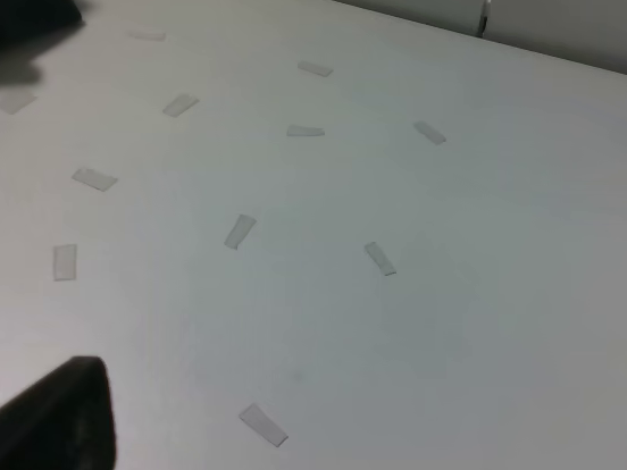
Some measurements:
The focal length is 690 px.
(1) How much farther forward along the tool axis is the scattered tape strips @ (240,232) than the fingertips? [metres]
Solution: 0.361
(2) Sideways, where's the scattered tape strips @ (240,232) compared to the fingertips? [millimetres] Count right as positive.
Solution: -74
